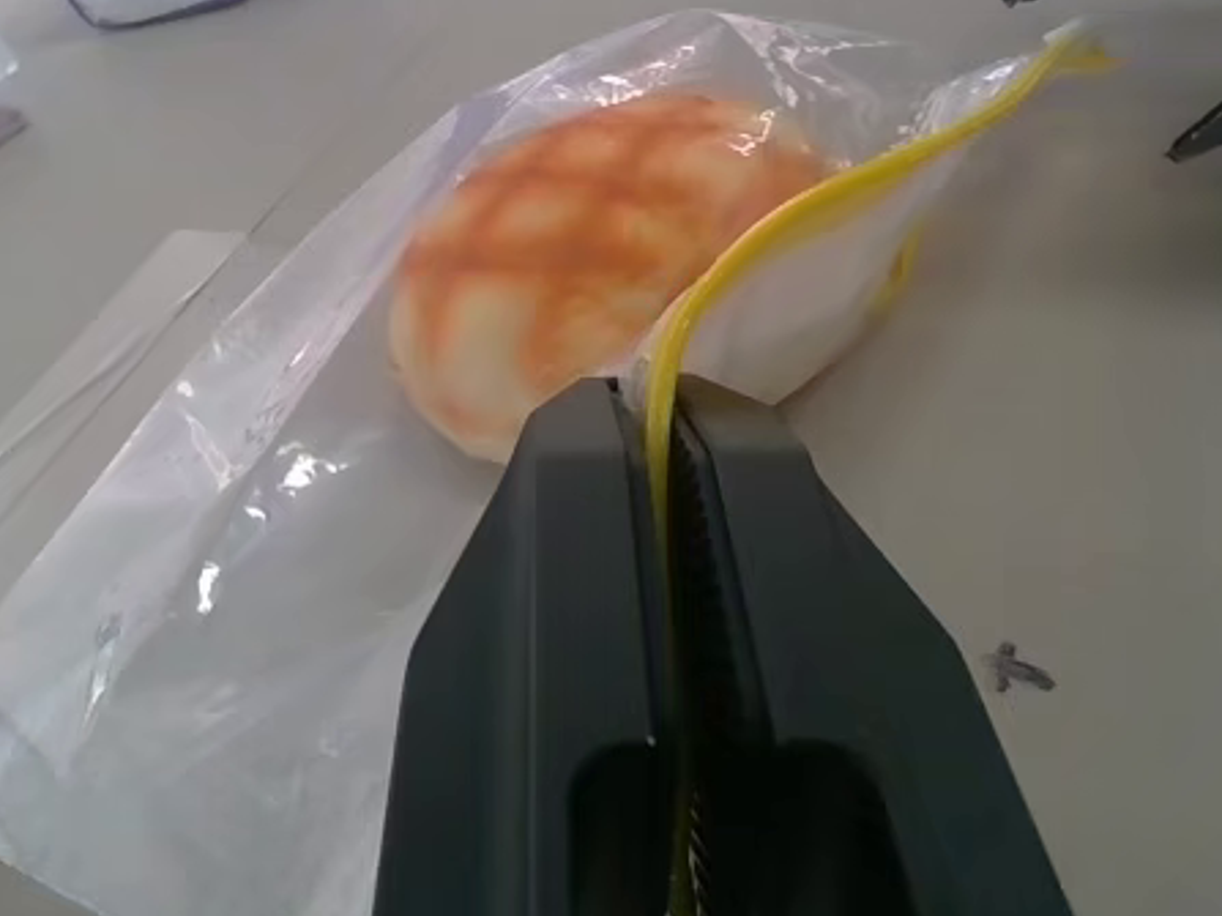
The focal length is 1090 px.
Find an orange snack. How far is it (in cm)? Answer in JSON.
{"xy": [556, 252], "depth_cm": 19.2}
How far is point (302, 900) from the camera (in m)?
0.15
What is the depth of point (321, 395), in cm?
22.8
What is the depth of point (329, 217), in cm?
29.2
